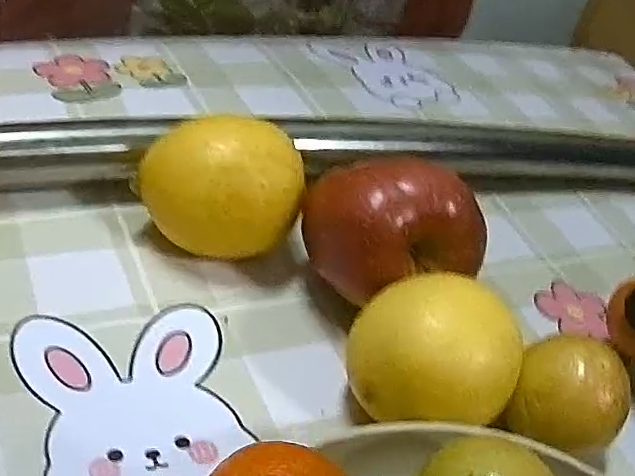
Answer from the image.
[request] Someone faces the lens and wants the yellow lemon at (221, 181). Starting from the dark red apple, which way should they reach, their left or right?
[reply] right
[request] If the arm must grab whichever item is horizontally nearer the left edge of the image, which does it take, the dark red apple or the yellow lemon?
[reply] the yellow lemon
